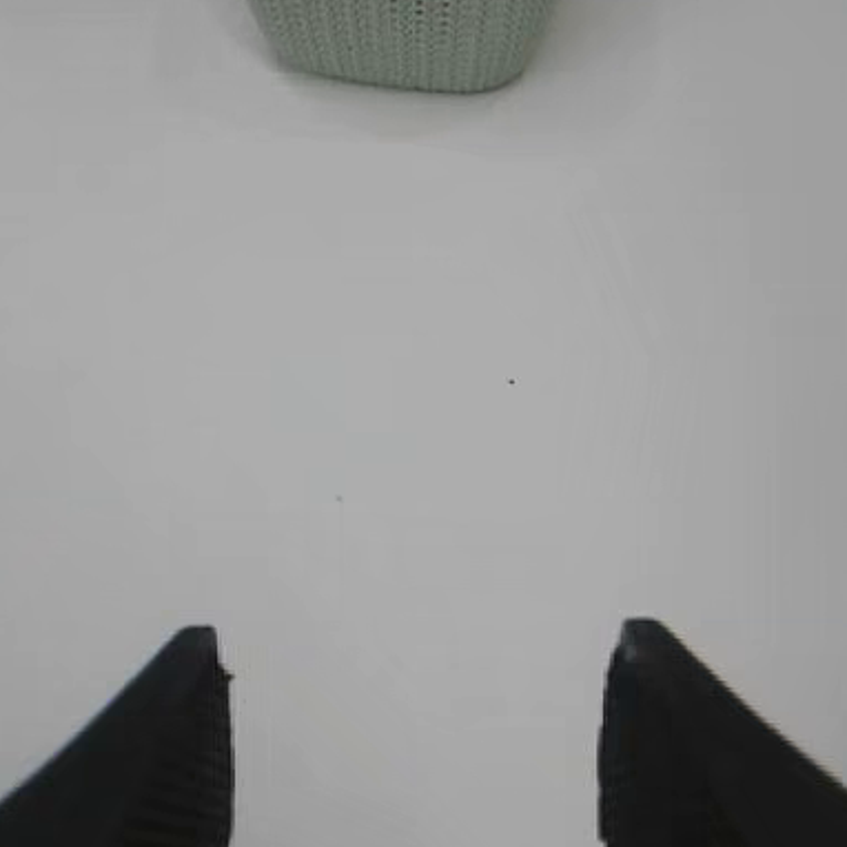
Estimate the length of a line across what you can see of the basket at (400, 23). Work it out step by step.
Physical size ≈ 12.6 cm
Opposite edges: (253, 15), (550, 15)
Size in pixels = 550 - 253 = 297 px
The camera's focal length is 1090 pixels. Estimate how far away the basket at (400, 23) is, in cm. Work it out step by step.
Depth = focal length * physical size / size in pixels = 1090 * 12.6 / 297 = 46.2 cm
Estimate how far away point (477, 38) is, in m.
0.450
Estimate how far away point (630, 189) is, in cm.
45.7
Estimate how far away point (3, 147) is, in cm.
47.0
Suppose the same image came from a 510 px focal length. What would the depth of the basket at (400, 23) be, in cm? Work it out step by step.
Depth = focal length * physical size / size in pixels = 510 * 12.6 / 297 = 21.6 cm
